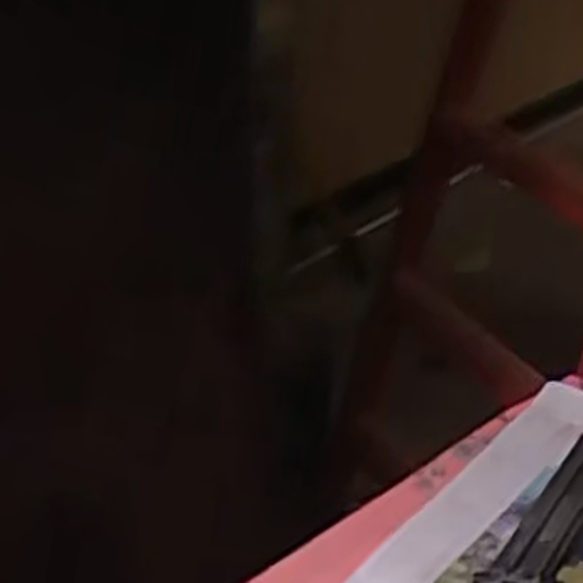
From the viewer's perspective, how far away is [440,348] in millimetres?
1698

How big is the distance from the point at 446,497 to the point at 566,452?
11.8cm

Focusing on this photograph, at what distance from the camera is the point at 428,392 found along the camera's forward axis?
67.20 inches

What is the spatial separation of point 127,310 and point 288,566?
685 mm

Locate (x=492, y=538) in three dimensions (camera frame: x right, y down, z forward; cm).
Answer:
(15.1, 18.6, 81.1)

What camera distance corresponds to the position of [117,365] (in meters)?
1.490

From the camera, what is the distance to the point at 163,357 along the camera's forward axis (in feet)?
4.815

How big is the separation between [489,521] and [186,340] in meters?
0.695

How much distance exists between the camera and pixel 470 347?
1726 mm

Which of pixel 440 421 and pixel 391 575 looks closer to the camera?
pixel 391 575

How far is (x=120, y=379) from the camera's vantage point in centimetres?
151.5

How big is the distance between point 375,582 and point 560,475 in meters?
0.182

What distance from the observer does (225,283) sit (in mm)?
1670

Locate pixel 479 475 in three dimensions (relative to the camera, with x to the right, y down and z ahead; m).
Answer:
(0.153, 0.151, 0.883)

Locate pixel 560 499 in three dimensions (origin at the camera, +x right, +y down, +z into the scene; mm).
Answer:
(207, 160, 826)

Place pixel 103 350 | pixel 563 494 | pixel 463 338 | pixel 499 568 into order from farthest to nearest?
pixel 463 338
pixel 103 350
pixel 563 494
pixel 499 568

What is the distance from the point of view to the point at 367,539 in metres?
0.827

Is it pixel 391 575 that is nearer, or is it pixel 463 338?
pixel 391 575

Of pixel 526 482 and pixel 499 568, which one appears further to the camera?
pixel 526 482

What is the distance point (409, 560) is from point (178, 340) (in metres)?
0.720

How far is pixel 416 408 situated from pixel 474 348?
5.24 inches

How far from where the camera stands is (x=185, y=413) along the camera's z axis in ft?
5.214

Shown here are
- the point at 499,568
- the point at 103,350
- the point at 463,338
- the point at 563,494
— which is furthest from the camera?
the point at 463,338
